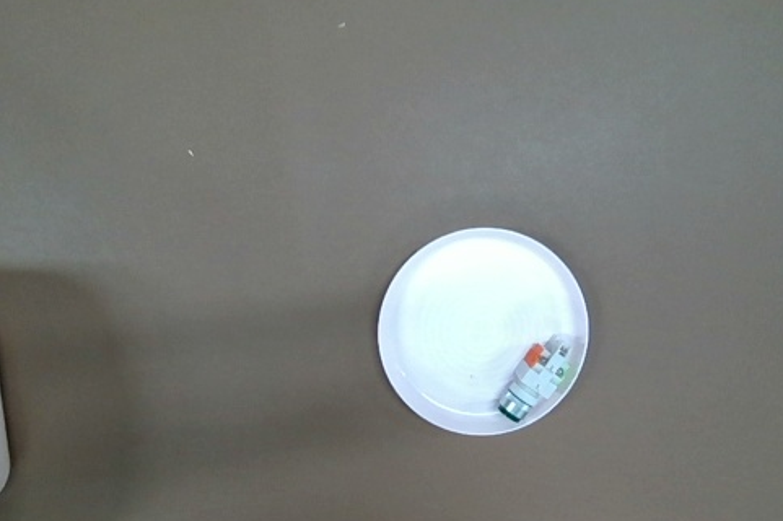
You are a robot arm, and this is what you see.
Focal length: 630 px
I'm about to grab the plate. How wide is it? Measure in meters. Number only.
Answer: 0.185
